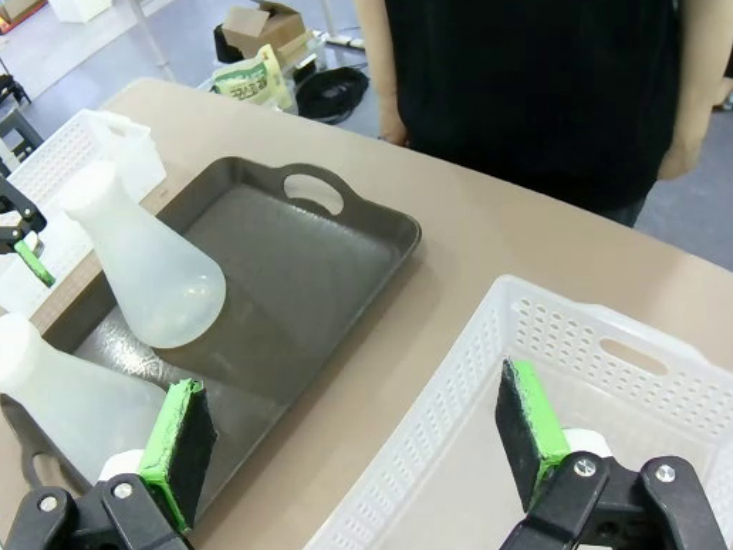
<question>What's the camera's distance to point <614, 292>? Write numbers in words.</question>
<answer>forty centimetres</answer>
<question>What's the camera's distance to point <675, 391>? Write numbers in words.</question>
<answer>thirty centimetres</answer>
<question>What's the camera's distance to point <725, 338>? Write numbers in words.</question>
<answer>thirty-five centimetres</answer>
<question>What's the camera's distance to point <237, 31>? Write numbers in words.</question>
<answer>two hundred seven centimetres</answer>
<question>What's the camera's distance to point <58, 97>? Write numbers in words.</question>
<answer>three hundred seventeen centimetres</answer>
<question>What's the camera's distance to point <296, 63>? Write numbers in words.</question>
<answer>two hundred seventeen centimetres</answer>
